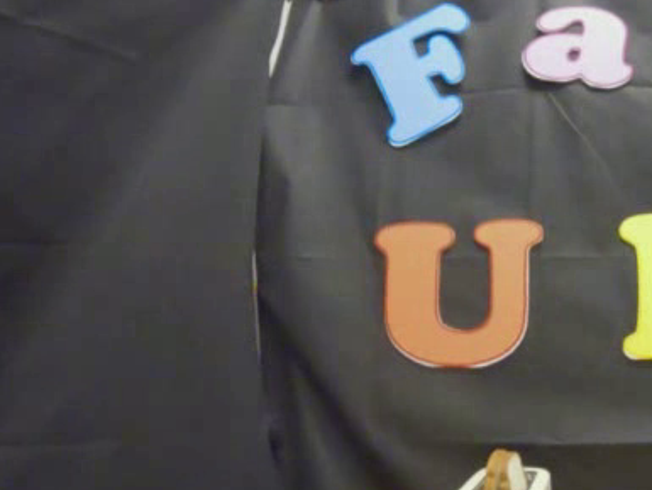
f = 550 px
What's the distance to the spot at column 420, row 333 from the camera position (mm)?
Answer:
About 1022 mm.
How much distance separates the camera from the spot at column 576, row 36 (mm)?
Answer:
I'd estimate 989 mm.
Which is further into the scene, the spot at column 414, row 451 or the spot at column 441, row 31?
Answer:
The spot at column 441, row 31 is further away.
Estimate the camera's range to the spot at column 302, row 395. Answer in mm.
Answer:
Close to 1120 mm.
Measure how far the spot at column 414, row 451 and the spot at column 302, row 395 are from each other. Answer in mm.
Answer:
I get 270 mm.
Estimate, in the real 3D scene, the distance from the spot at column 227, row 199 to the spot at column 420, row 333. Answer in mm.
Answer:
They're about 498 mm apart.
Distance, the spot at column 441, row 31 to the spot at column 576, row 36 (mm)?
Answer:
That's roughly 297 mm.
